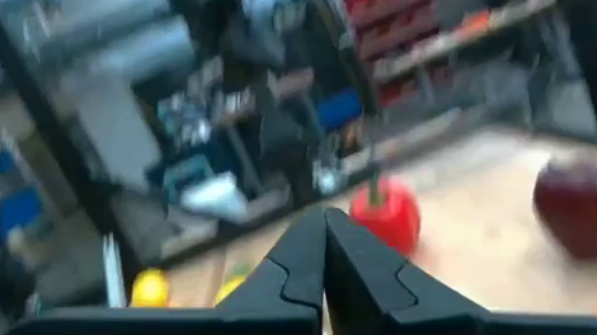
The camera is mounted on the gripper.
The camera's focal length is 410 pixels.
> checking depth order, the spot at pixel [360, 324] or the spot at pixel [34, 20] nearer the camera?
the spot at pixel [360, 324]
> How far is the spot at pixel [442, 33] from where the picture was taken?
3.65 m
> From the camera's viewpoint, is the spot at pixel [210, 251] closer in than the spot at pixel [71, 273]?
yes
